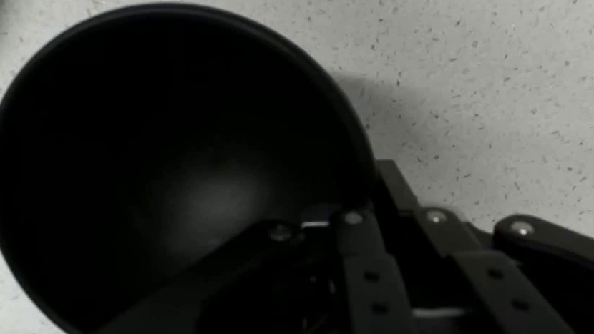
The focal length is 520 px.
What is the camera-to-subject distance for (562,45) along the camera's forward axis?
25.7cm

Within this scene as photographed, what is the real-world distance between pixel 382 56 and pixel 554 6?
3.31 inches

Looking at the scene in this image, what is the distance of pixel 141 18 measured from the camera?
14.5 cm

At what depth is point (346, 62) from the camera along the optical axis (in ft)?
0.806

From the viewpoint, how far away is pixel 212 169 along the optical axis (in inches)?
8.11

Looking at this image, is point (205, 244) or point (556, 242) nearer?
point (556, 242)

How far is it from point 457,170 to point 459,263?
18.3 cm

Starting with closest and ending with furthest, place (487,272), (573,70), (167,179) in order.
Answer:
(487,272) → (167,179) → (573,70)

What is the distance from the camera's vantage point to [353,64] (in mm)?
246

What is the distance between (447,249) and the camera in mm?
113

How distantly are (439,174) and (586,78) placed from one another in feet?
0.281

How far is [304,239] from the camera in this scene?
0.124 metres

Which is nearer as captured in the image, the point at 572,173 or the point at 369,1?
the point at 369,1

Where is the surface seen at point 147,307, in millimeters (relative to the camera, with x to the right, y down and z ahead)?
(-28, 26, 97)

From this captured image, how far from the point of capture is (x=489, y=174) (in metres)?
0.281

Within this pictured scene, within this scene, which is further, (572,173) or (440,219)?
(572,173)

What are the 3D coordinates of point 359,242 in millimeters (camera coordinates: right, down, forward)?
(13, 16, 115)

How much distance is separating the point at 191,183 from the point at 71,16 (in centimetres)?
9.3

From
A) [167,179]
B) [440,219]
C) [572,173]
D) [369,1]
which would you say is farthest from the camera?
[572,173]

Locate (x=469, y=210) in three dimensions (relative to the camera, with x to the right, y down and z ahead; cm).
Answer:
(9.2, 2.3, 28.8)

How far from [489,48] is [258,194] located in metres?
0.134

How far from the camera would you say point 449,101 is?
261mm
